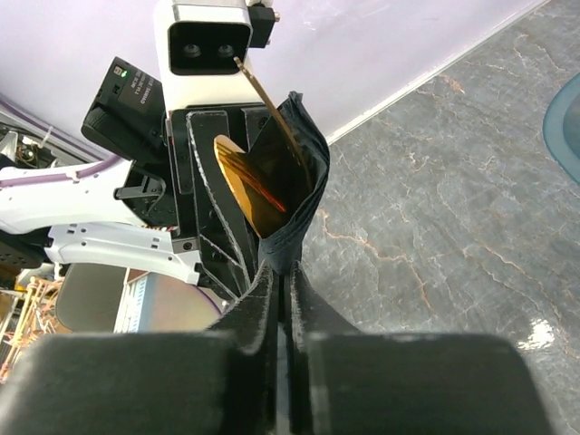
Does the surface at (496, 140) appear closer to the camera than the surface at (564, 329) in this picture? Write 1 for yes and 0 for no.
0
From this vantage point, how far off is the surface at (69, 312), in mm? No need to be exact.
1279 mm.
Measure how far the surface at (511, 46) and the surface at (179, 304) are from each other. Use mm. No need to be exact.
My estimate is 753 mm.
